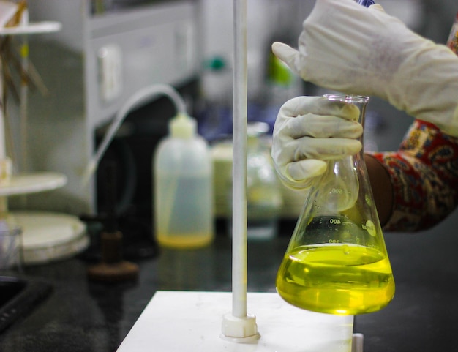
the clear plastic tubing at (x=124, y=113) / the erlenmeyer flask at (x=339, y=242) distance: 65cm.
the plastic wash bottle at (x=184, y=186) width (real): 8cm.
the white latex glove at (x=312, y=137) width estimate: 8cm.
